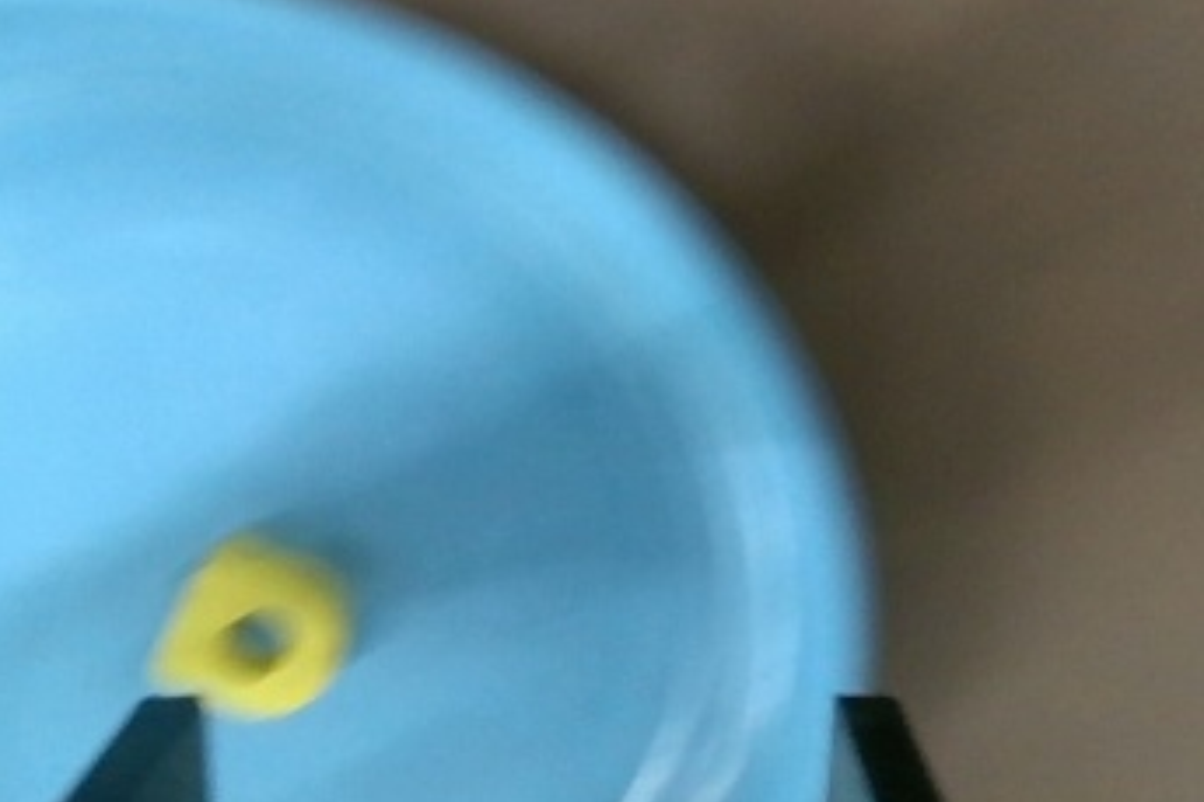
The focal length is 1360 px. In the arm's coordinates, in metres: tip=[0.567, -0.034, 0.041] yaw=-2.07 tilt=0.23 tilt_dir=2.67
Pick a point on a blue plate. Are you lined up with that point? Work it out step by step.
Blue plate: at (8, 288)
Going straight down, the gripper lands at: (533, 567)
Gap right in the image ≈ -0.073 m
Gap up in the image ≈ 0.044 m
Image right, in the arm's axes = (cos(yaw), sin(yaw)) = (cos(-2.07), sin(-2.07)) = (-0.479, -0.878)
Image up, in the arm's axes = (-sin(yaw), cos(yaw)) = (0.878, -0.479)
Move = gap right × image right + gap up × image up = -0.073 × (-0.479, -0.878) + 0.044 × (0.878, -0.479) = (0.074, 0.043) m
New position = tip + move = (0.567, -0.034) + (0.074, 0.043) = (0.641, 0.009) m
Length of the move = √(0.074² + 0.043²) = 0.086 m
Lined up (within 0.02 m)? 0.086 ≥ 0.02, so no
